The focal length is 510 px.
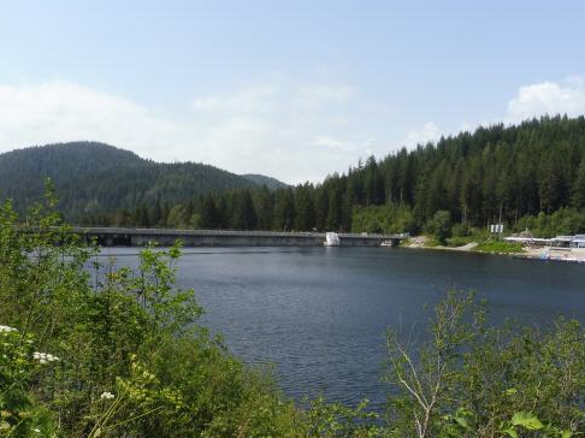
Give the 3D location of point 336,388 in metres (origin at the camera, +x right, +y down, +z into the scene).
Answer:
(2.03, 7.87, 23.52)

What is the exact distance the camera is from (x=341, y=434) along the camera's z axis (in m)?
11.9

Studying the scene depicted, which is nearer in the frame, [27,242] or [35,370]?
[35,370]

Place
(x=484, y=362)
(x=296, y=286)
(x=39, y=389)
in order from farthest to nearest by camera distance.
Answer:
(x=296, y=286)
(x=484, y=362)
(x=39, y=389)

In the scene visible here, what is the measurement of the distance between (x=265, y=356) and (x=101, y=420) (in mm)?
22162

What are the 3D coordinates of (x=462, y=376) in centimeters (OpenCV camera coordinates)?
(426, 394, 1282)

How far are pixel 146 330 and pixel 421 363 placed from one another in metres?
8.50

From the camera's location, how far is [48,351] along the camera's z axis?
9.84m

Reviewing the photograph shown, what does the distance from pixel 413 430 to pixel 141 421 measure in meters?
7.87

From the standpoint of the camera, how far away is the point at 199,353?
48.7ft

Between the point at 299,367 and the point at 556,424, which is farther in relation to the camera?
the point at 299,367

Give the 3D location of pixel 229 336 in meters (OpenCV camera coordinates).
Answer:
(-4.15, 7.71, 33.10)

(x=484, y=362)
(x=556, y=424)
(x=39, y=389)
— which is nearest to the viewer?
(x=39, y=389)

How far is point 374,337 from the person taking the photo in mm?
34598

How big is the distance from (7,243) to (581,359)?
532 inches

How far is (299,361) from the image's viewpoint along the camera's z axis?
28.2 meters

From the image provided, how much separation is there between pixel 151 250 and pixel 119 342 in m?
1.90

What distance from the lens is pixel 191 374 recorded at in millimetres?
12415

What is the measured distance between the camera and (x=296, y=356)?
29.2 metres

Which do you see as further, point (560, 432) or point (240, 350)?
point (240, 350)

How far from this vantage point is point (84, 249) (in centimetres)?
1147

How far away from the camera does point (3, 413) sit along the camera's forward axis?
4574 millimetres

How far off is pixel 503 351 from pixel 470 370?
1323mm
